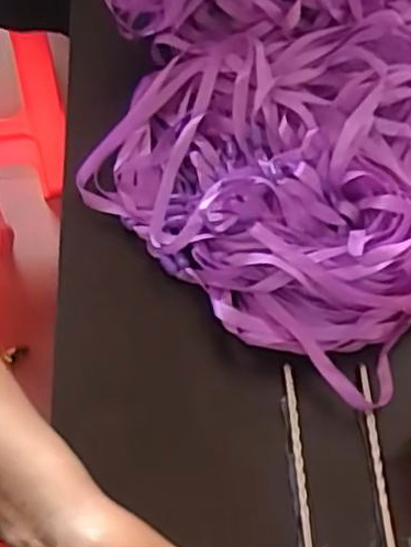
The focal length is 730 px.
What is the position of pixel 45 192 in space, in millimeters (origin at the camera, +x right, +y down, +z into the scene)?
(-358, -176, 1628)

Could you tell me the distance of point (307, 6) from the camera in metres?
0.589

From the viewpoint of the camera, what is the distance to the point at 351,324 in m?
0.486

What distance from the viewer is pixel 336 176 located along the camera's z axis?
52.0 centimetres

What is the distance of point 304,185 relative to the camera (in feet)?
1.648

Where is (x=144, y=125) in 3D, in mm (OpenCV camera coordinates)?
(-50, -114, 593)

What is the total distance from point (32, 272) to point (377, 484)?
1221mm

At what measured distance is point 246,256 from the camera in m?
0.491

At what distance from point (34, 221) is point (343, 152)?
4.074 ft

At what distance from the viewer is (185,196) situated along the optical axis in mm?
545

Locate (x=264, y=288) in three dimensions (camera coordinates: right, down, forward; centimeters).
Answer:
(3.7, 1.1, 48.9)

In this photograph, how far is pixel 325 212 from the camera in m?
0.510

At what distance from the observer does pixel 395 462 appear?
0.460 m

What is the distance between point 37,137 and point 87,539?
1341 mm

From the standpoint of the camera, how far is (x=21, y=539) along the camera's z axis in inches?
12.06

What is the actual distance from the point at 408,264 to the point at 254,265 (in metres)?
0.099

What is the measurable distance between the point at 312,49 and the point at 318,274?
19.4cm
